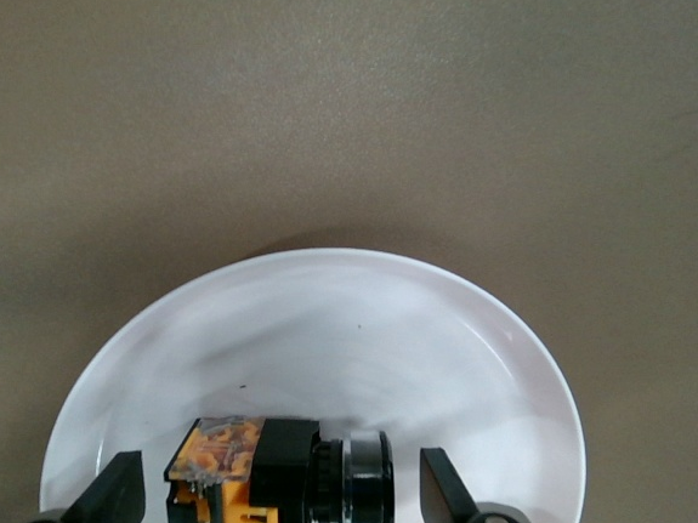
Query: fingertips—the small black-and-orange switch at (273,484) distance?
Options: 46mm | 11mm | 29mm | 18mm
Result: 29mm
